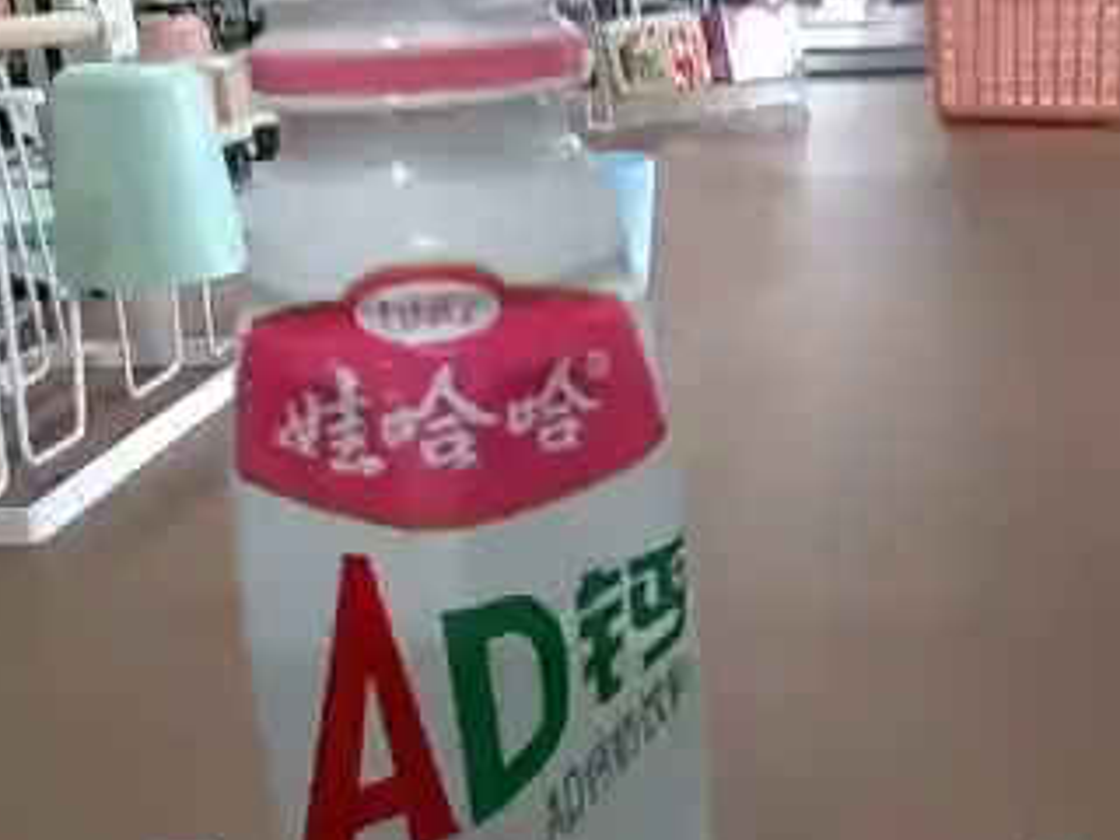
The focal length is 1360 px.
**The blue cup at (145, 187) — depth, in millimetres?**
529 mm

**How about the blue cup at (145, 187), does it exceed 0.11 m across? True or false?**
False

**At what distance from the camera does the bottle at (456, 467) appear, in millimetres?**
153 mm

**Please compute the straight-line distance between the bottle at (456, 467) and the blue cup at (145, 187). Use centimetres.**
43.4 cm

